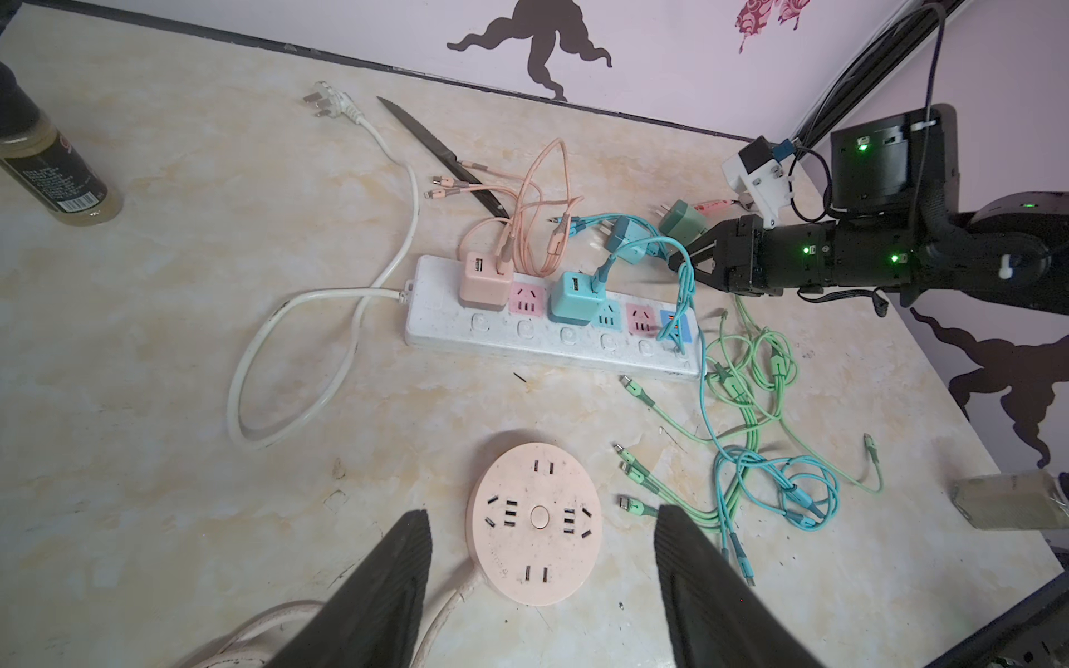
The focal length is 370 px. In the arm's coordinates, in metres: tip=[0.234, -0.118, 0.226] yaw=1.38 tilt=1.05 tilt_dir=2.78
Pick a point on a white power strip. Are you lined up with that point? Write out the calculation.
White power strip: pixel (618, 344)
Going straight down, the gripper lands at: (451, 555)
Error right in the image ≈ 0.138 m
Error up in the image ≈ 0.168 m
Image right, in the arm's axes = (cos(yaw), sin(yaw)) = (cos(1.38), sin(1.38)) = (0.190, 0.982)
Image up, in the arm's axes = (-sin(yaw), cos(yaw)) = (-0.982, 0.190)
Move = error right * image right + error up * image up = 0.138 * (0.190, 0.982) + 0.168 * (-0.982, 0.190) = (-0.139, 0.167) m
New position = tip + move = (0.234, -0.118) + (-0.139, 0.167) = (0.095, 0.049) m
Length of the move = sqrt((-0.139)^2 + 0.167^2) = 0.217 m
Lined up (within 0.02 m)? 0.217 >= 0.02, so no
